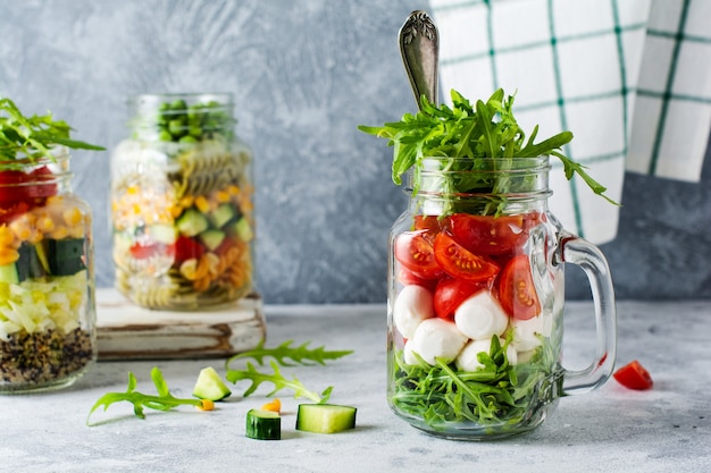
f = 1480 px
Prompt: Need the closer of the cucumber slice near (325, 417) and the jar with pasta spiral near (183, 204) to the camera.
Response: cucumber slice

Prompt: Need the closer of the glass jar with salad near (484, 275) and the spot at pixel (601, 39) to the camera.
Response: glass jar with salad near (484, 275)

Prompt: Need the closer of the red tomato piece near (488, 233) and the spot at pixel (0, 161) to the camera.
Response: red tomato piece near (488, 233)

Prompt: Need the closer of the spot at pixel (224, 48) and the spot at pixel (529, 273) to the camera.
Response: spot at pixel (529, 273)

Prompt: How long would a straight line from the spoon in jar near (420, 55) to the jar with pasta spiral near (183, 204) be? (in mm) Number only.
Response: 234

